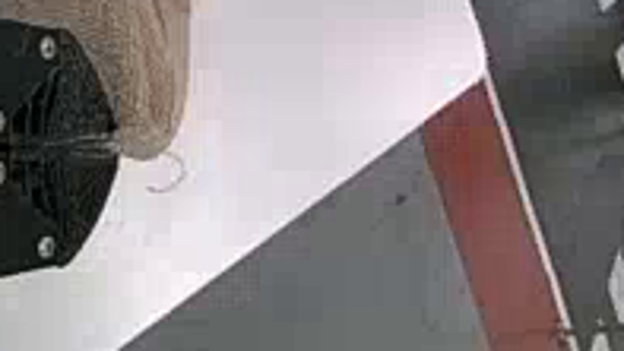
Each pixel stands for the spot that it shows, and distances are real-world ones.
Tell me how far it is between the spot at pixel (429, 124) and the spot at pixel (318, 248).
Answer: It's about 0.95 m.
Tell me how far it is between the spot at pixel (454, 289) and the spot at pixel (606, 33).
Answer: It's about 4.51 m.
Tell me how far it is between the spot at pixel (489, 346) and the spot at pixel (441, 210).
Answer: It's about 0.55 m.
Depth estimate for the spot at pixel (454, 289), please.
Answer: Roughly 2.38 m from the viewpoint.
